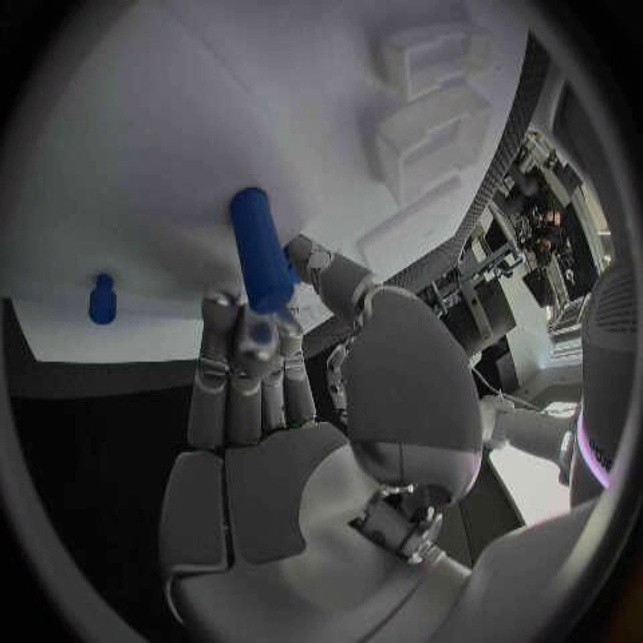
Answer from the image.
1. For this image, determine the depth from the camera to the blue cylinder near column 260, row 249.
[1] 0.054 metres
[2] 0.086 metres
[1] 0.054 metres
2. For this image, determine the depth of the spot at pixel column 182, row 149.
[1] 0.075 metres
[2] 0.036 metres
[2] 0.036 metres
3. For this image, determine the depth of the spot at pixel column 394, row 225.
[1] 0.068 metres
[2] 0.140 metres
[2] 0.140 metres
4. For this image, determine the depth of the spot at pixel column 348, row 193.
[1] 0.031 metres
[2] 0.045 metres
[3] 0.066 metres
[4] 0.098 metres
[4] 0.098 metres
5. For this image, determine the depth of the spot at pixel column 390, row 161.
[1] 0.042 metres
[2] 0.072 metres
[2] 0.072 metres
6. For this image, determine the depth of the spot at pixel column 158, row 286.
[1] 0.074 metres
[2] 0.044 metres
[1] 0.074 metres
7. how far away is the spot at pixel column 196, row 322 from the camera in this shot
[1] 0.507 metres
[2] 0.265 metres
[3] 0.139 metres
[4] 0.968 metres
[3] 0.139 metres
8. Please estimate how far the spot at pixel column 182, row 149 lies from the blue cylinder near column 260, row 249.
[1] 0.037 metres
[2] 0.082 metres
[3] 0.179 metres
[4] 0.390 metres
[1] 0.037 metres
